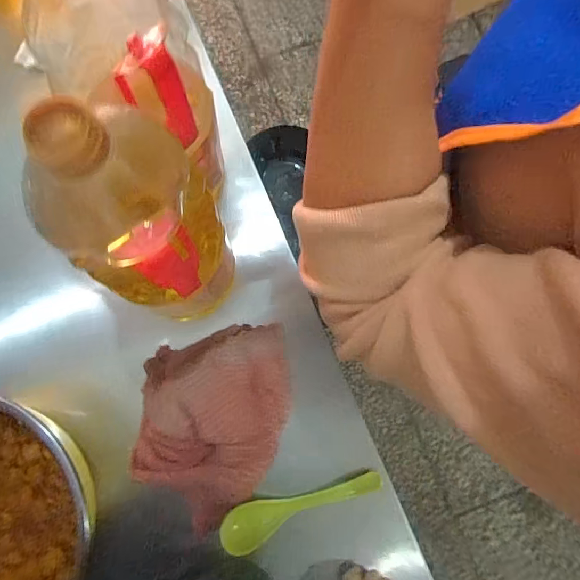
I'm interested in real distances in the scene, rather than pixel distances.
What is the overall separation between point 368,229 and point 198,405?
0.919 feet

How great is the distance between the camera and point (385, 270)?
0.737 feet

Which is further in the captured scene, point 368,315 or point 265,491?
point 265,491

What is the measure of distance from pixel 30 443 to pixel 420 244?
0.419 meters

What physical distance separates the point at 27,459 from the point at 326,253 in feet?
1.262

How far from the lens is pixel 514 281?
0.191 meters

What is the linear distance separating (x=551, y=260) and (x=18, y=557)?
51.3cm

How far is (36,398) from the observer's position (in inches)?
22.30

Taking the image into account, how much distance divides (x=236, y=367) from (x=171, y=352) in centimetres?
7.3

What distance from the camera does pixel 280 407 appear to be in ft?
1.428

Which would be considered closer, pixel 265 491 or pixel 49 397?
pixel 265 491

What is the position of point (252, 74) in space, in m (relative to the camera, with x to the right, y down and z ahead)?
(-0.141, -0.792, 1.495)

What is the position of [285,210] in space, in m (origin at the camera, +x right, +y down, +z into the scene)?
(-0.017, -0.266, 1.369)

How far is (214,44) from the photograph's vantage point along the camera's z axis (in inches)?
59.74

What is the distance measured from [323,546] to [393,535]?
0.088 meters

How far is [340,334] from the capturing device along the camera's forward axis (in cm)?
25.7

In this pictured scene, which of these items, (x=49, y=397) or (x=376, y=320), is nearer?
(x=376, y=320)

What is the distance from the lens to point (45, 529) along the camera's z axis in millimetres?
391

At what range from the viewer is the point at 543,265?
0.184 m

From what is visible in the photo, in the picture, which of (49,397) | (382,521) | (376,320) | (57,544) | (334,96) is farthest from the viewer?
(49,397)

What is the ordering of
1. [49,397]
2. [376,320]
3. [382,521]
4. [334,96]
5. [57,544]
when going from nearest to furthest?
[334,96] → [376,320] → [57,544] → [382,521] → [49,397]

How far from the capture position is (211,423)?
413 millimetres

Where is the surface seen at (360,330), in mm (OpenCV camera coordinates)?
(40, 23, 242)
